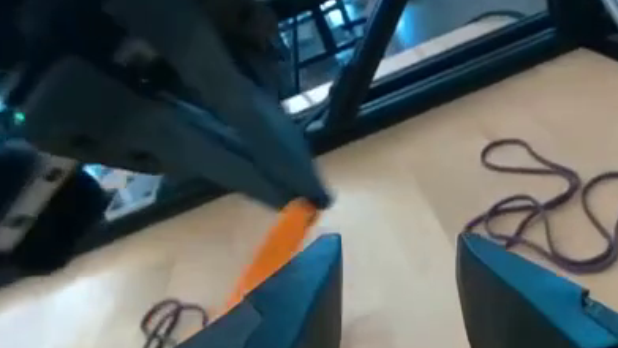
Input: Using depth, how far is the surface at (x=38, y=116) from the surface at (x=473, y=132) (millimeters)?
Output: 306 mm.
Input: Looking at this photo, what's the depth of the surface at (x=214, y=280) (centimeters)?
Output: 35.6 cm.
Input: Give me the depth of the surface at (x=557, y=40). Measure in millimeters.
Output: 419 mm.
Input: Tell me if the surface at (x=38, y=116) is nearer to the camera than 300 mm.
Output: Yes.
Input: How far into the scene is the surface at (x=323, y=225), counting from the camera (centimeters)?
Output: 35.8 cm.
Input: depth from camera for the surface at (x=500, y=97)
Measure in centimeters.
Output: 40.6 cm.
